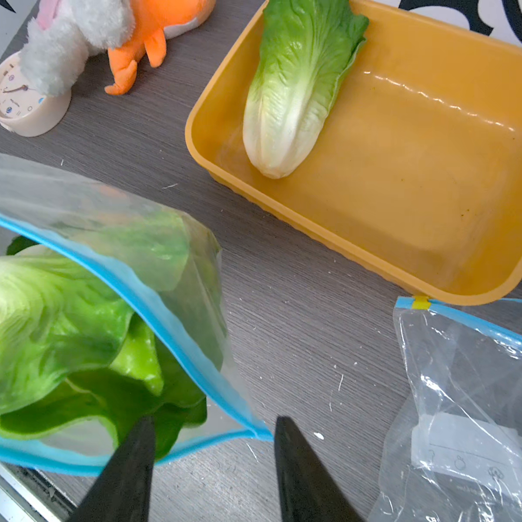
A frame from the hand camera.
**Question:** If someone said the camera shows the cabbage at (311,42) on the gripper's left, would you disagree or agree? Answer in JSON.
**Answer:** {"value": "disagree"}

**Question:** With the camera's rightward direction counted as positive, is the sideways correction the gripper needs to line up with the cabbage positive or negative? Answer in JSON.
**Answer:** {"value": "positive"}

